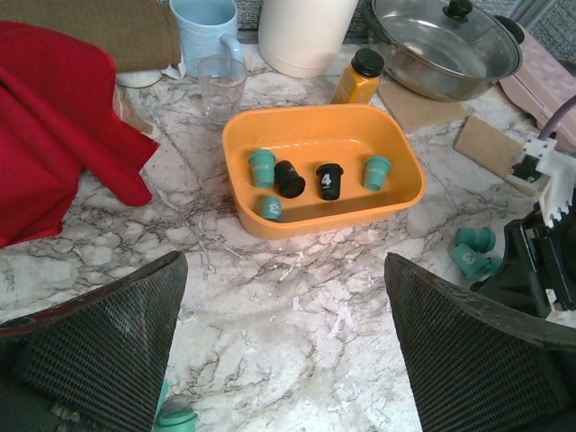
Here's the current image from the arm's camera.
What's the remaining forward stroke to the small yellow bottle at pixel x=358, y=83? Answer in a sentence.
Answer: Depth-wise, along the approach, the small yellow bottle at pixel x=358, y=83 lies in front of the fingers by 36.4 cm.
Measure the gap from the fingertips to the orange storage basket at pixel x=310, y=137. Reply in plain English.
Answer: Straight-line range from the fingertips to the orange storage basket at pixel x=310, y=137: 37.8 cm.
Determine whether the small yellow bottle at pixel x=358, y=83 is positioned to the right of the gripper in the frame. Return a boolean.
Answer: True
